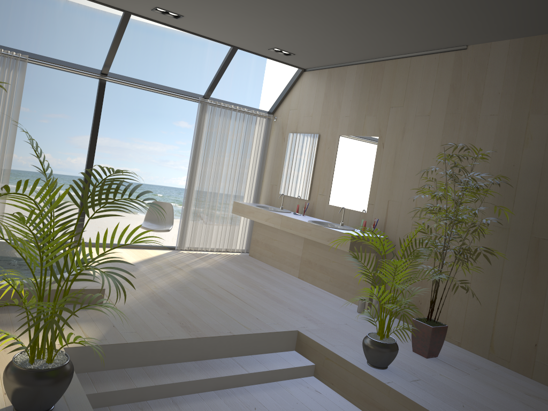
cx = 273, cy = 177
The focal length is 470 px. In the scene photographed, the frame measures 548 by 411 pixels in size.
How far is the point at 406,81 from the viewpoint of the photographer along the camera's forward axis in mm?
5079

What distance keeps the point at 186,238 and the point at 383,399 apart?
386cm

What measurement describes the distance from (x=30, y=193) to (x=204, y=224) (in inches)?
184

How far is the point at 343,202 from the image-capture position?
565 centimetres

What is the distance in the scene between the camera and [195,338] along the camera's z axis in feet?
11.2

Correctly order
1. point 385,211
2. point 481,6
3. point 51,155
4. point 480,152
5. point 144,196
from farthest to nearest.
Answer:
point 144,196 → point 51,155 → point 385,211 → point 480,152 → point 481,6

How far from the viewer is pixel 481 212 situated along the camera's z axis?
381cm

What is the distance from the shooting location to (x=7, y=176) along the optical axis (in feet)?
17.0

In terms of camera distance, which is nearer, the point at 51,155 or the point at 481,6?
the point at 481,6

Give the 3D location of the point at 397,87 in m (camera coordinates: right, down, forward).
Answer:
(1.35, -0.98, 5.18)

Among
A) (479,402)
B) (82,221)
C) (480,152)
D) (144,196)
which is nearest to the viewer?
(479,402)

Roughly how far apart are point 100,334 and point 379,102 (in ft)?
12.3

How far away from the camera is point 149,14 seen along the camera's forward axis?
516cm

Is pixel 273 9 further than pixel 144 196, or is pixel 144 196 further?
pixel 144 196

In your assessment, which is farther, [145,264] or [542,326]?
[145,264]

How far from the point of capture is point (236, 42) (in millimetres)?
5738

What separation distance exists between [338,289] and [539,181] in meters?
2.41

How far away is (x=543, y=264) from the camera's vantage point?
371 centimetres

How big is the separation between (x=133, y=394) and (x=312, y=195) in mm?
3670

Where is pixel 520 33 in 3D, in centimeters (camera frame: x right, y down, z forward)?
(208, -121, 401)

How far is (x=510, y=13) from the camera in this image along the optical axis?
11.9 feet

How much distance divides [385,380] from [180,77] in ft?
47.9

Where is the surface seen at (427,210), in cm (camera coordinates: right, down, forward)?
(122, 27, 376)
